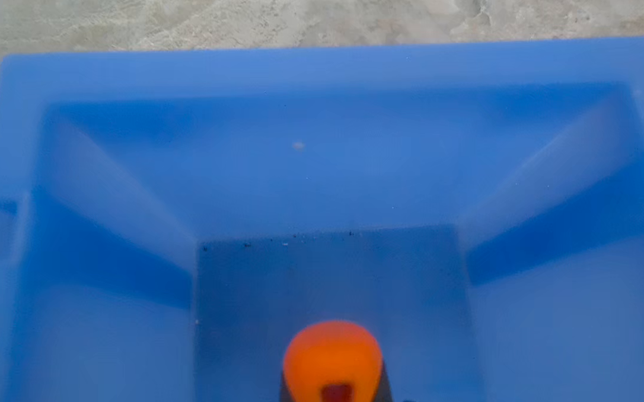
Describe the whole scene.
A blue container with sloping sides is seen from above, and there are a few small dark specks along one edge of its floor. A rounded orange object with dark parts beside it shows at the bottom of the picture. Behind the container is a strip of pale, mottled surface.
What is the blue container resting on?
A pale, mottled surface
Point (187, 18) nearer to the lens than point (27, 331)?
No
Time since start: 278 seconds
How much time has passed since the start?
278 seconds have passed since the start.
Let me know how far beyond point (523, 301) point (275, 236) sits along the viewing direction. In cm, please.
About 4.8 cm.
How far off is the open bin @ (330, 72) from whoever took this picture in cm?
Approximately 9.0 cm.
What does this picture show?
It shows a view down into a blue open container, with a rounded orange object at the bottom edge of the picture.
